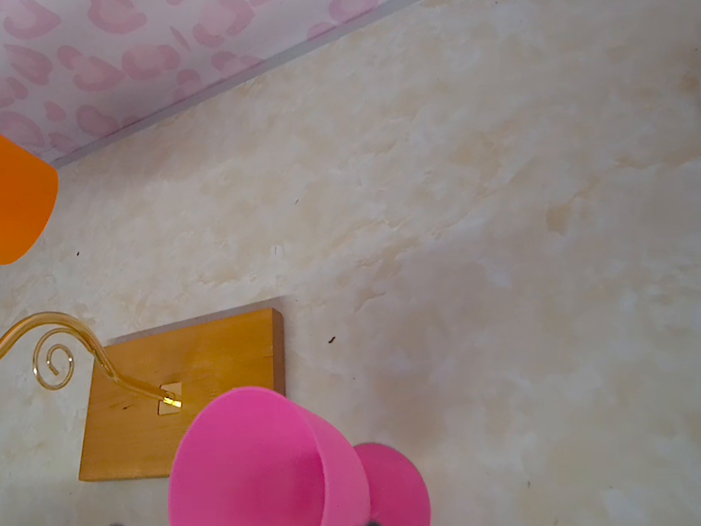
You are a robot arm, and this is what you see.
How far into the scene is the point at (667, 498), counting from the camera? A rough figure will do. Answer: It's about 31 centimeters away.
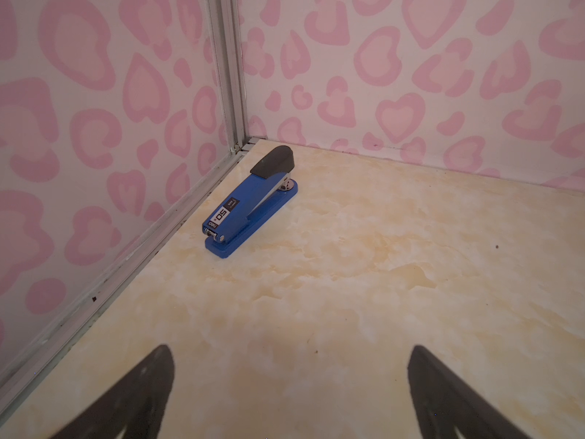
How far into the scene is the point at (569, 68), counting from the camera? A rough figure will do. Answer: It's about 32 centimeters away.
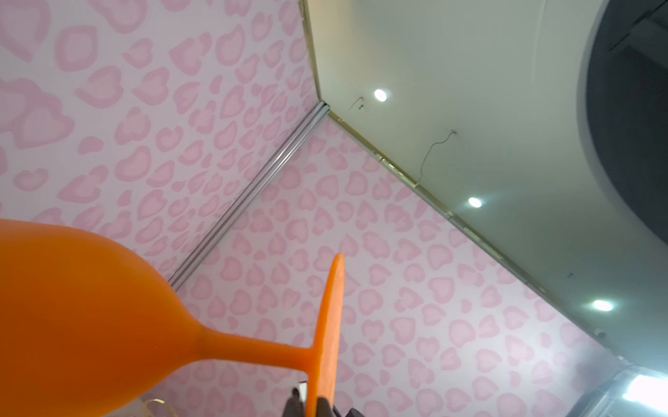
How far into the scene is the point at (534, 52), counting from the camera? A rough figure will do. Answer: It's about 176 centimeters away.
